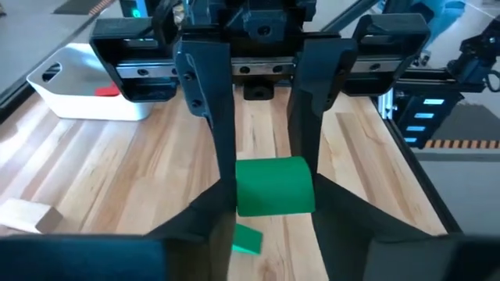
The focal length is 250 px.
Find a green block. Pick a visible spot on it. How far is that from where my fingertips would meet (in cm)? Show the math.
Where the fingertips would meet: pixel (275, 187), depth ≈ 11.0 cm
Green block: pixel (273, 179), depth ≈ 9.7 cm
Forward = object depth - fingertip depth = 9.7 - 11.0 = -1.3 cm
Right of the fingertips ≈ -0.2 cm
Down from the fingertips ≈ -0.5 cm
Straight-line distance = √(forward² + right² + down²) = √((-1.3)² + (-0.2)² + (-0.5)²) = 1.4 cm
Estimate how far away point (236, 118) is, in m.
0.498
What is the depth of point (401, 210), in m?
0.367
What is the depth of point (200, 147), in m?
0.440
